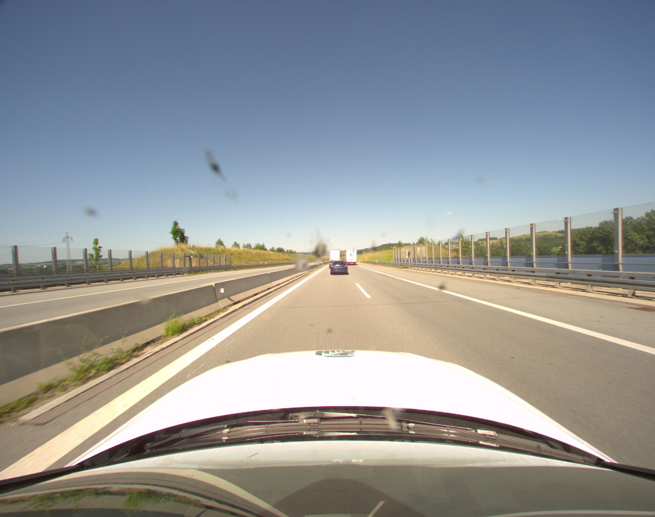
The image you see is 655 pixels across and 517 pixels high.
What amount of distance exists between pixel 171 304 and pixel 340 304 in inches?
185

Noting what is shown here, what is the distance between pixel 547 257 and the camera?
41.8ft

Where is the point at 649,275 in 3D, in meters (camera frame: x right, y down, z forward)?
(9.90, 0.57, 7.64)

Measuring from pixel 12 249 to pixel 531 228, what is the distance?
29.9 m

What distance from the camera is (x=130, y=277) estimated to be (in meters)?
20.9

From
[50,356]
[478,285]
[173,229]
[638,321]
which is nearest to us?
[50,356]

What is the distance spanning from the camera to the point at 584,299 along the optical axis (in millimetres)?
8387

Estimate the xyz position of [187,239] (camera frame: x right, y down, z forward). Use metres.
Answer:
(-27.79, -3.29, 47.03)

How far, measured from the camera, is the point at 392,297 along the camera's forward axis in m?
9.67

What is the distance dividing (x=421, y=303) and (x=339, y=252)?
53242 mm

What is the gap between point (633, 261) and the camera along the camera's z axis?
9.05 meters

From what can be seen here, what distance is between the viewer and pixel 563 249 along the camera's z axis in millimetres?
11739

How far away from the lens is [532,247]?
532 inches

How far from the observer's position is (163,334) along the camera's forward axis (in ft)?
15.7

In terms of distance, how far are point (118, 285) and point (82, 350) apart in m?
19.2

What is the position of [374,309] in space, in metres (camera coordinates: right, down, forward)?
(1.29, 1.56, 7.38)

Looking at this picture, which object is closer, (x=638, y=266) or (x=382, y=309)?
(x=382, y=309)

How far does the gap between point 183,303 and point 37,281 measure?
16276 millimetres

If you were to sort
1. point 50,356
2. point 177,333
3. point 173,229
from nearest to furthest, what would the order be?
point 50,356, point 177,333, point 173,229

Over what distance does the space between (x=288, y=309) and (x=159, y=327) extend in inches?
135

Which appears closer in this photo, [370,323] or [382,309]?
[370,323]

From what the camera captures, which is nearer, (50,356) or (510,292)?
(50,356)

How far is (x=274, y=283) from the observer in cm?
1361
